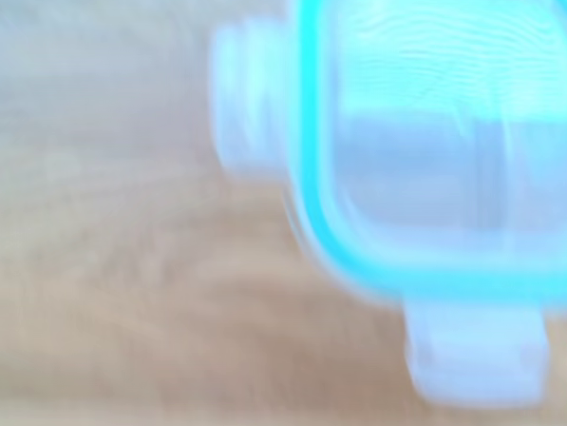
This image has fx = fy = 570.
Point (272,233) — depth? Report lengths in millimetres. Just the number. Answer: 279
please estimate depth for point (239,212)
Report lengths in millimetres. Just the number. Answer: 278
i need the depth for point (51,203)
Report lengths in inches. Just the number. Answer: 10.5
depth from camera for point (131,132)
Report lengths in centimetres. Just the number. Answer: 27.5
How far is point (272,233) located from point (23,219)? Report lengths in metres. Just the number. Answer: 0.115
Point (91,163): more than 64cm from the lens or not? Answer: no
